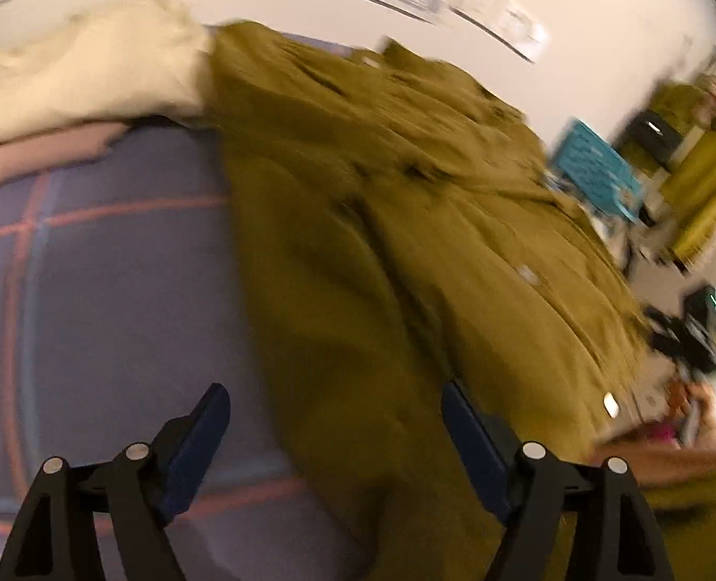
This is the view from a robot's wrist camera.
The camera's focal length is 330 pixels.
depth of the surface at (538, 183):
388 mm
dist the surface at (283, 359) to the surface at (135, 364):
68 mm
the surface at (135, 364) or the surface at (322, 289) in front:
the surface at (135, 364)
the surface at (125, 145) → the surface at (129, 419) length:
201 mm
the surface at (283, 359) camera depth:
141 mm
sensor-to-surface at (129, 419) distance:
99 mm
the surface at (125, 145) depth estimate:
182 mm
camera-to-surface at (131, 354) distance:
116 mm
